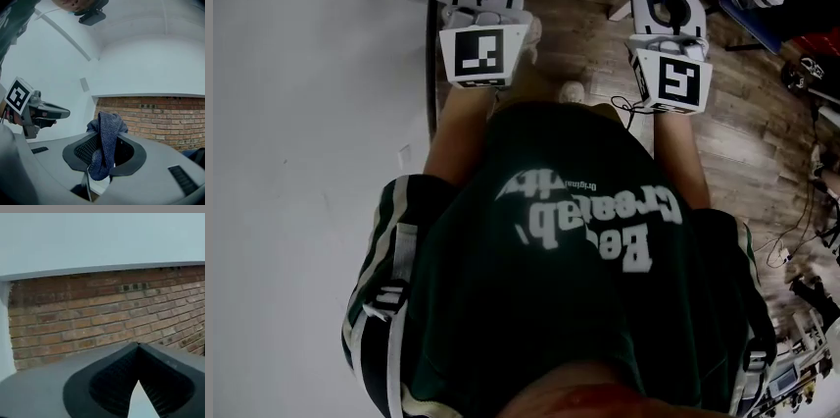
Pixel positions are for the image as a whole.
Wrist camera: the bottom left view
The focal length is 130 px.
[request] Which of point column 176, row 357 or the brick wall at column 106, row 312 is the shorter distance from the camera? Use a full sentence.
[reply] When point column 176, row 357 and the brick wall at column 106, row 312 are compared by distance to the camera, the closer is point column 176, row 357.
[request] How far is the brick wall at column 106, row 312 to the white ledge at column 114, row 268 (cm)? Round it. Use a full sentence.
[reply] The real-world distance between the brick wall at column 106, row 312 and the white ledge at column 114, row 268 is approximately 27 centimetres.
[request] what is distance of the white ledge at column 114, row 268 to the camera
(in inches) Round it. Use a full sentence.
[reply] The white ledge at column 114, row 268 sits 29 inches from the camera.
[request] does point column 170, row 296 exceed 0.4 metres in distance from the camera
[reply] yes
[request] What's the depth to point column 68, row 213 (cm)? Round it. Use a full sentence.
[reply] Point column 68, row 213 has a depth from the camera of 68 centimetres.
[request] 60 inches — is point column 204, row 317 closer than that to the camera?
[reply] yes
